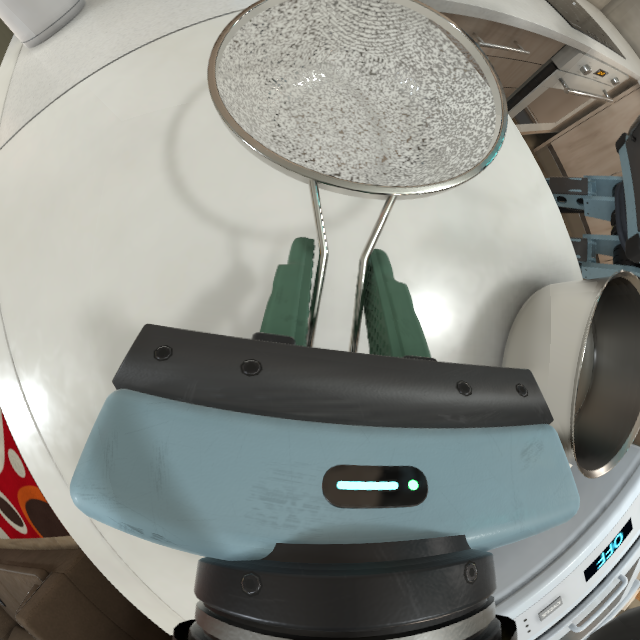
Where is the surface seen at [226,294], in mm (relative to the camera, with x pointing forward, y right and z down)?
(205, -68, -18)

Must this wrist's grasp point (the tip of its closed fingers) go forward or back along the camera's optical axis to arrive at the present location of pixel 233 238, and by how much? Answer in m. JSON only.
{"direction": "forward", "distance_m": 0.056}

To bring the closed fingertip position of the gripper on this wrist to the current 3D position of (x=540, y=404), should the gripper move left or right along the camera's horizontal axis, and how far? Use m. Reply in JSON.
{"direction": "right", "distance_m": 0.052}

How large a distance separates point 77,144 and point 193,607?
515 millimetres

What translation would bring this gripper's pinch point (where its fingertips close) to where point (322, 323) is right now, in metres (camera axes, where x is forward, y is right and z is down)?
(0.063, -0.008, 0.034)

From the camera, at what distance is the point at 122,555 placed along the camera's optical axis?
0.19 m

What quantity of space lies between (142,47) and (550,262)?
516 millimetres

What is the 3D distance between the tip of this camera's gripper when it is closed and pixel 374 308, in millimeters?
45

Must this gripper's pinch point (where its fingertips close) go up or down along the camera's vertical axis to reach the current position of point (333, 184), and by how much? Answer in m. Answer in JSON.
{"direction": "up", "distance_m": 0.029}

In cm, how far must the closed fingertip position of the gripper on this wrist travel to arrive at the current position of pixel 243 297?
8.7

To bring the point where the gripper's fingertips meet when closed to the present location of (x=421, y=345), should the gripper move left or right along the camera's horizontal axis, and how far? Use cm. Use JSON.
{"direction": "right", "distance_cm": 2.4}

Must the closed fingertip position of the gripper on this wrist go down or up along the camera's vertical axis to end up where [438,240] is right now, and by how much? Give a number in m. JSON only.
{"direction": "up", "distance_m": 0.034}

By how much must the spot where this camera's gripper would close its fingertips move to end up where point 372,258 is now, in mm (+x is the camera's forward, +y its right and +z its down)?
(-14, 15, 2)

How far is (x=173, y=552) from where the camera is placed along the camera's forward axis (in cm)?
19.8

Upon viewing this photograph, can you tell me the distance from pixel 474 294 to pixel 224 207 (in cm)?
21.4

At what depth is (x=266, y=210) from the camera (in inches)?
8.16

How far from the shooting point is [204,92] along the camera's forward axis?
200 mm

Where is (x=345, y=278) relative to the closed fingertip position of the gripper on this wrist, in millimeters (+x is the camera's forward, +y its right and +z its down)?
(64, 9, 1)

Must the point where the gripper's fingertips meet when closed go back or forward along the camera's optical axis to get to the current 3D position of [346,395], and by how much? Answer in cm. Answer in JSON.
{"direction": "back", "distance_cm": 9.0}

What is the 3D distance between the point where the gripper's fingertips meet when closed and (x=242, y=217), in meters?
0.10
